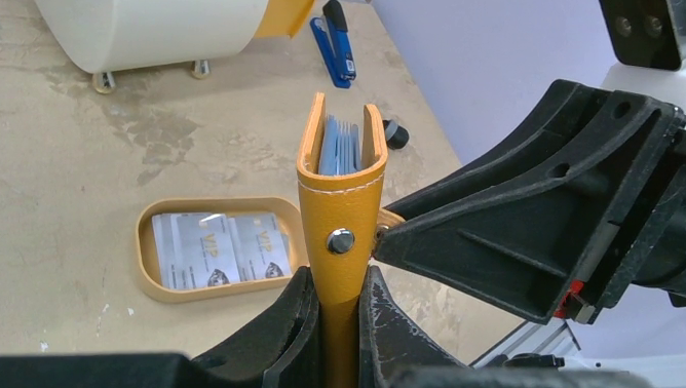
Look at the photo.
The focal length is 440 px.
hey which is further back, the holder at (341,212) or the spot at (387,23) The spot at (387,23)
So how far is the spot at (618,14) from the holder at (341,212), in centimeters? Roughly is fine. 18 centimetres
I want to know how far the spot at (618,14) is from the camera. In centimeters, please. Roughly is fine. 19 centimetres
how far the spot at (660,238) from the spot at (387,23)
In centimeters, please. Roughly is fine. 87 centimetres
Tell me how far into the scene the spot at (660,238) sits, measured from the camera. In centimeters, please. Roughly is fine. 18 centimetres
